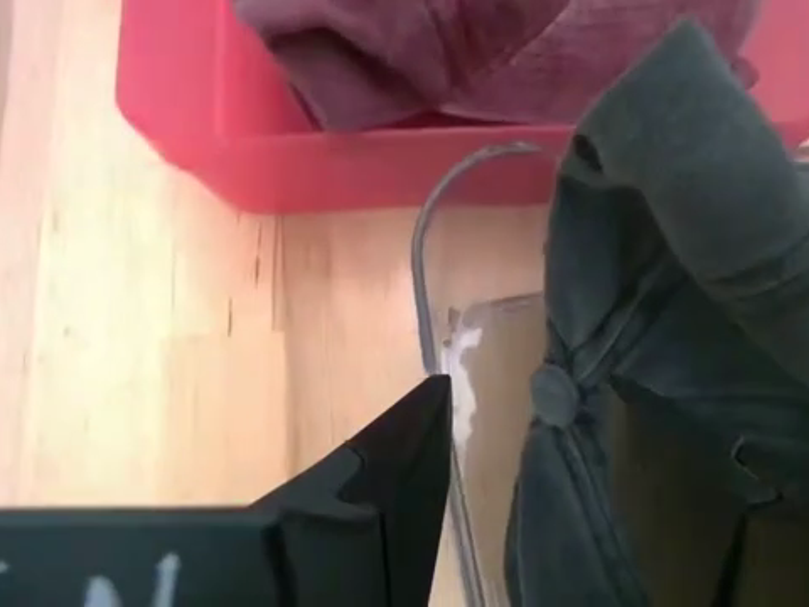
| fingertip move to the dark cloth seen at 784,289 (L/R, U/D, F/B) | Right: 61 mm, then up: 16 mm, then forward: 24 mm |
